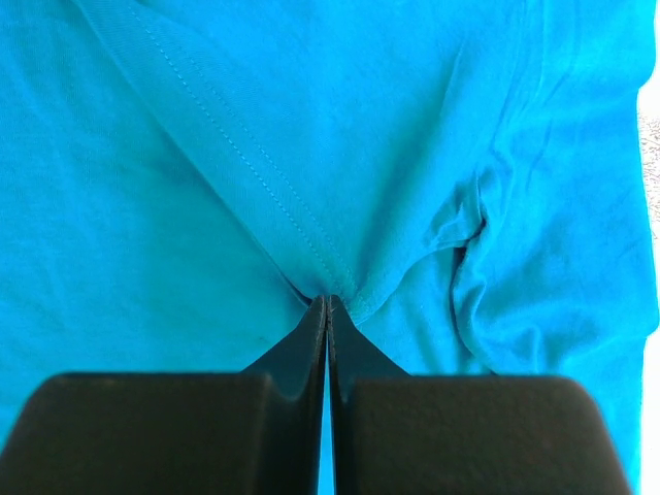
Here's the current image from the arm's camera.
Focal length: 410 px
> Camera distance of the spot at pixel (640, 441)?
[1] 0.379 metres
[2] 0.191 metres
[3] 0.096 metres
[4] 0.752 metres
2
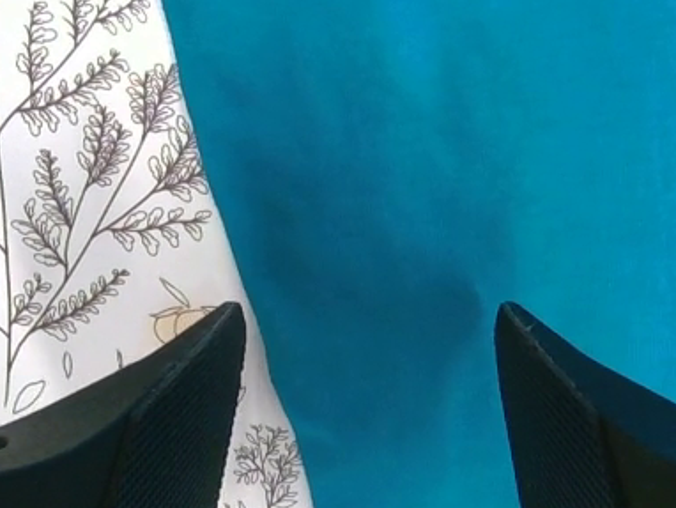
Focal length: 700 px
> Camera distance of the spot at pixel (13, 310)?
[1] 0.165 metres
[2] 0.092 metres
1
